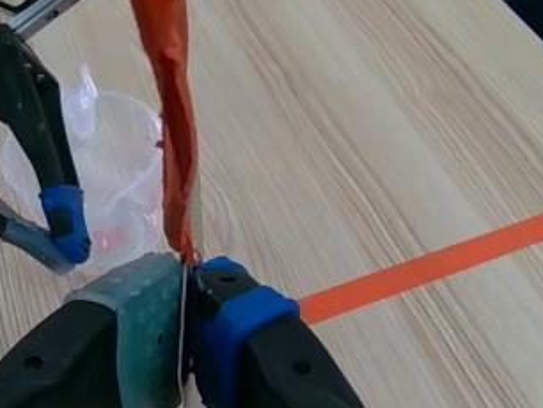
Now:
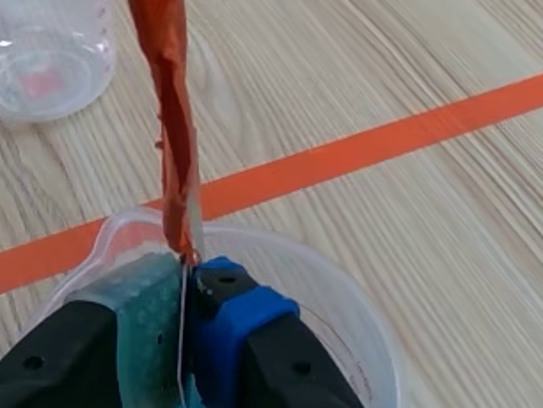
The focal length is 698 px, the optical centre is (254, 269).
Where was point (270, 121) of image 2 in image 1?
[274, 273]
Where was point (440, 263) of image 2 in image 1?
[388, 393]
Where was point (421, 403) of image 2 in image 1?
out of view
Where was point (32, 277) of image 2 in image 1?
hidden
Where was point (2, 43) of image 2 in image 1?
hidden
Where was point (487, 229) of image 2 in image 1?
[425, 367]
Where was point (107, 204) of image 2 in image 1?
hidden
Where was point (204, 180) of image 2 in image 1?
hidden
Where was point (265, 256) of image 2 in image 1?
hidden
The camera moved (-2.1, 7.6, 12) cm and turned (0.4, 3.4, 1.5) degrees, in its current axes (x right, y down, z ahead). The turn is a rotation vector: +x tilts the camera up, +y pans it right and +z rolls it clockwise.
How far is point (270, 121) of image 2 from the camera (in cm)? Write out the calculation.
Same point in image 1: (274, 273)
Lens distortion: small
With the camera's turn undone = (274, 273) rotated by (-0.4, -3.4, -1.5) degrees = (233, 278)
Disparity in y = 278 - 121 = 157 px
Pixels from centre = 278 - 269 = 9 px
Depth = (focal length * move down - pixels from centre * move ahead) / disparity = (698 * 7.6 - 9 * 12) / 157 = (5304.8 - 108) / 157 = 5196.8 / 157 = 33.1 cm
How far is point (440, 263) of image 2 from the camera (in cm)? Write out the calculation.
Same point in image 1: (388, 393)
Lens distortion: small
With the camera's turn undone = (388, 393) rotated by (-0.4, -3.4, -1.5) degrees = (349, 394)
Disparity in y = 394 - 263 = 131 px
Pixels from centre = 394 - 269 = 125 px
Depth = (focal length * move down - pixels from centre * move ahead) / disparity = (698 * 7.6 - 125 * 12) / 131 = (5304.8 - 1500) / 131 = 3804.8 / 131 = 29.0 cm
